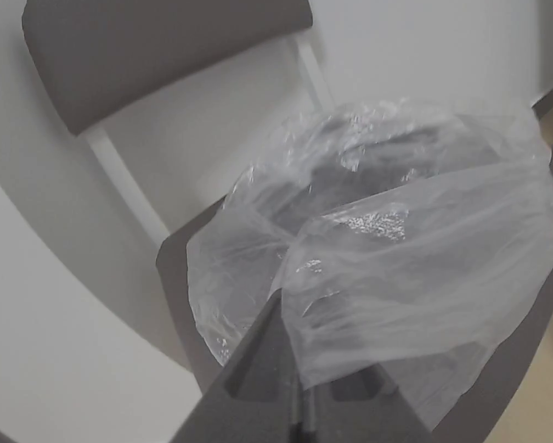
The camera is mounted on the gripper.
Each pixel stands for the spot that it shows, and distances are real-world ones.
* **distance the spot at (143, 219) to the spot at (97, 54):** 21cm
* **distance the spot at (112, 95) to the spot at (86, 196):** 12cm
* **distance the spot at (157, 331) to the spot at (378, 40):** 62cm
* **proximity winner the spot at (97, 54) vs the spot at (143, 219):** the spot at (97, 54)
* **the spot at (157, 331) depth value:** 34cm
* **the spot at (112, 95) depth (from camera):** 28cm
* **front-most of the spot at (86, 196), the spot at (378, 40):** the spot at (86, 196)
